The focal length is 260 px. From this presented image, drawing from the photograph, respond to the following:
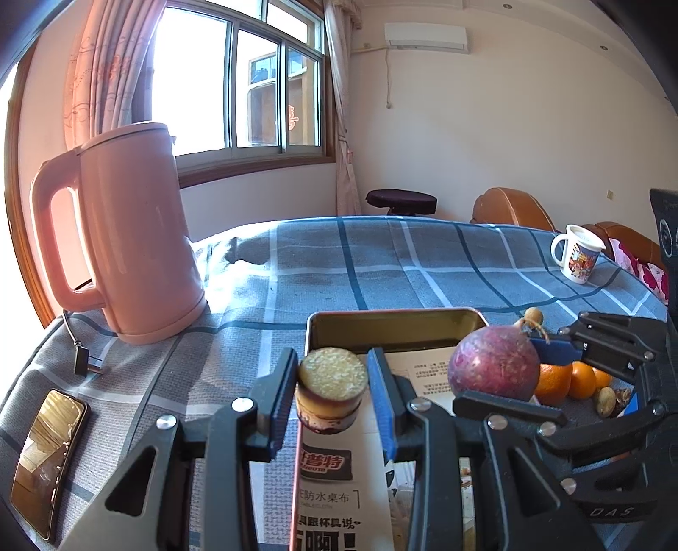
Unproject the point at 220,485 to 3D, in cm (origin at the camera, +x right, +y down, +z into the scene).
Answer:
(-2.7, 4.7, 4.5)

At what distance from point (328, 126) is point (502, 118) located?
1.645m

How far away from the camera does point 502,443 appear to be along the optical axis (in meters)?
0.054

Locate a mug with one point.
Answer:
[578,252]

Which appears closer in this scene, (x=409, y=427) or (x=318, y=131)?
(x=409, y=427)

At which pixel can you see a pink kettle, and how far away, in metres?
(135, 237), 0.201 metres

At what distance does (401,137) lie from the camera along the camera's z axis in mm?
2119

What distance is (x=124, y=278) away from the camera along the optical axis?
20.4 cm

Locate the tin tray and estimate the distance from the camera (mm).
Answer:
(396, 324), 215 mm

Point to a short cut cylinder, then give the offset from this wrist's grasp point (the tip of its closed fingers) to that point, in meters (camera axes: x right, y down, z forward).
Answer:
(332, 388), offset (0.000, 0.008, -0.022)

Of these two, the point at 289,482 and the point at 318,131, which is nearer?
the point at 289,482

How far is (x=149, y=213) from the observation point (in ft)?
0.679

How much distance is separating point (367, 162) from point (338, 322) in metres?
2.545

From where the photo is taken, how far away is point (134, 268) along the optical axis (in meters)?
0.208

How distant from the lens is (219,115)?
3.503 ft

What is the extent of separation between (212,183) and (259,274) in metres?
1.001

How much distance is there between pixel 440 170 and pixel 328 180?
1.075 m

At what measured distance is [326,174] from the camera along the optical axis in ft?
7.048

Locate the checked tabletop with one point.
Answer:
(381, 263)

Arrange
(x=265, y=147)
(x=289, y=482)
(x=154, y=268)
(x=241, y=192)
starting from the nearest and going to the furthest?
(x=289, y=482)
(x=154, y=268)
(x=241, y=192)
(x=265, y=147)

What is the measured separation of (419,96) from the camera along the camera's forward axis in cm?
183.8

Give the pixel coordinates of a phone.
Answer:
[46, 458]

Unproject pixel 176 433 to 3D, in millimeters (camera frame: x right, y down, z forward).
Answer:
(-48, 44, 61)
